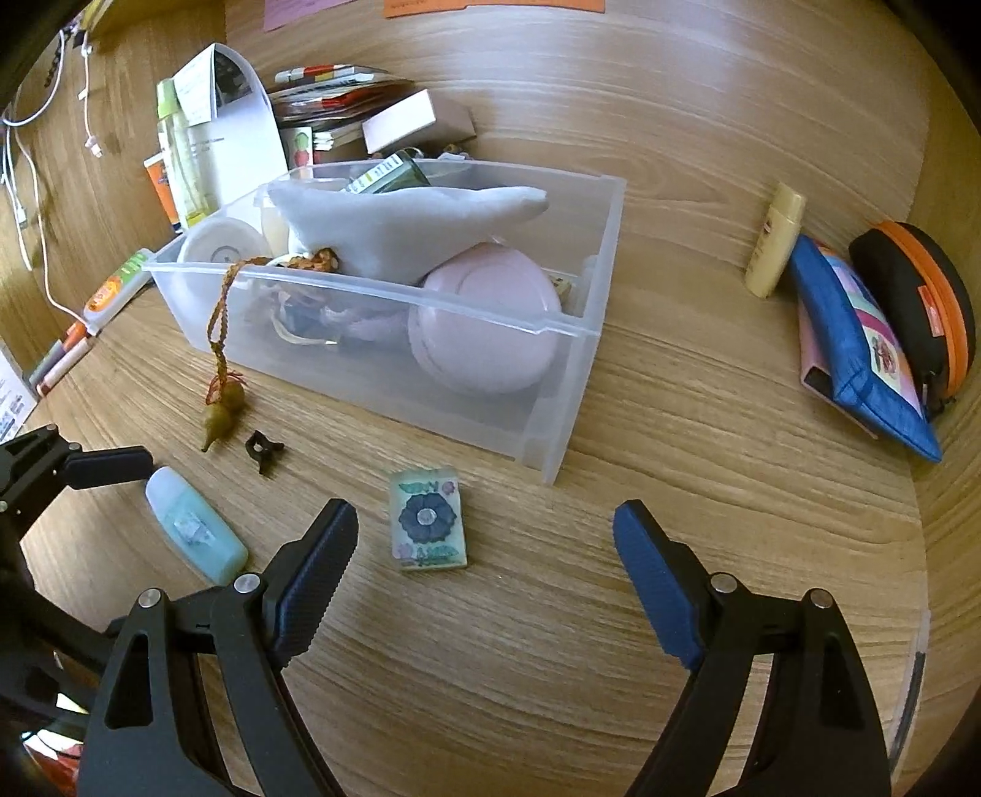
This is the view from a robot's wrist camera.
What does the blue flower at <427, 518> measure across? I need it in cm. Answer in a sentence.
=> The blue flower at <427, 518> is roughly 1.8 centimetres across.
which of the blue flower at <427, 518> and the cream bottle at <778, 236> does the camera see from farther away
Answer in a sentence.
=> Between the blue flower at <427, 518> and the cream bottle at <778, 236>, the more distant from the lens is the cream bottle.
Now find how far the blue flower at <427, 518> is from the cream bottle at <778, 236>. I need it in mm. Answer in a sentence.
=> The cream bottle at <778, 236> and the blue flower at <427, 518> sit about 310 millimetres from each other.
